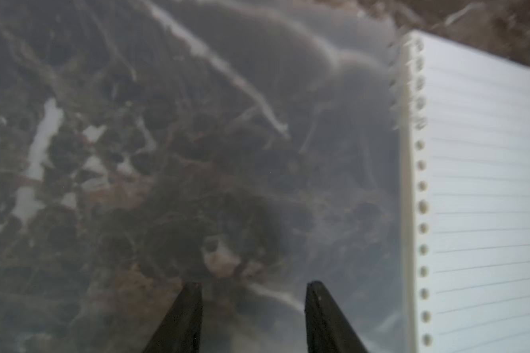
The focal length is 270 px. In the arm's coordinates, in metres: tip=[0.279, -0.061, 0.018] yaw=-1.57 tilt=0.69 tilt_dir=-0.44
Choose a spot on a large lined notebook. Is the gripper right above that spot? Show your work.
Large lined notebook: at (507, 258)
Spot straight below the gripper: (242, 286)
Error right in the picture ≈ 0.162 m
Error up in the picture ≈ -0.003 m
Picture right, in the arm's axes = (cos(yaw), sin(yaw)) = (cos(-1.57), sin(-1.57)) = (0.001, -1.000)
Picture up, in the arm's axes = (-sin(yaw), cos(yaw)) = (1.000, 0.001)
Move = error right * picture right + error up * picture up = 0.162 * (0.001, -1.000) + (-0.003) * (1.000, 0.001) = (-0.003, -0.162) m
Goal = tip + move = (0.279, -0.061) + (-0.003, -0.162) = (0.276, -0.223) m
Length of the move = sqrt((-0.003)^2 + (-0.162)^2) = 0.162 m
Lined up (within 0.02 m)? 0.162 >= 0.02, so no
